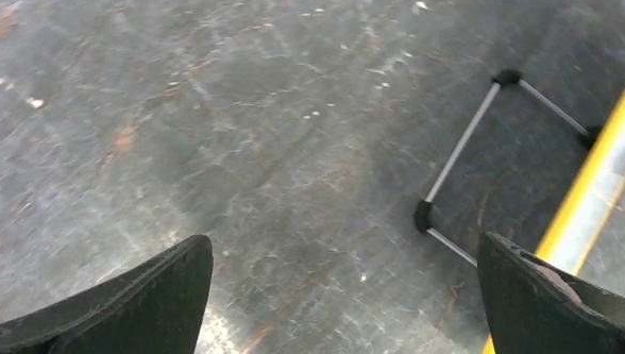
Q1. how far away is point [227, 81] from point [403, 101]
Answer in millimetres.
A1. 135 mm.

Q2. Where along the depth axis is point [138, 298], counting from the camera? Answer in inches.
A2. 3.9 in.

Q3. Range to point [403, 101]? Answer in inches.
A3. 14.2 in.

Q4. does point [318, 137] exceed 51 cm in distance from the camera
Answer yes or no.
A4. No.

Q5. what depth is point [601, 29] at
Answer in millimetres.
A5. 400 mm.

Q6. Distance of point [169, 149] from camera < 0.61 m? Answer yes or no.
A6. Yes.

